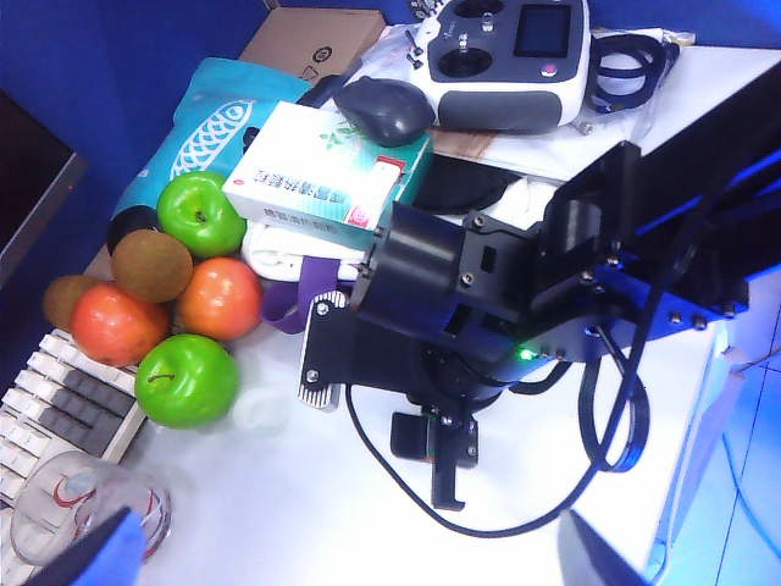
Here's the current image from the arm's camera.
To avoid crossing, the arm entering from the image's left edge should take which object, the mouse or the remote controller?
the mouse
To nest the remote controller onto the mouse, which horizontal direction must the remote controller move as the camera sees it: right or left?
left
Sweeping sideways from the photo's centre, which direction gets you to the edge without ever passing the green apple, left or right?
right
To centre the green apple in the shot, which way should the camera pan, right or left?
left
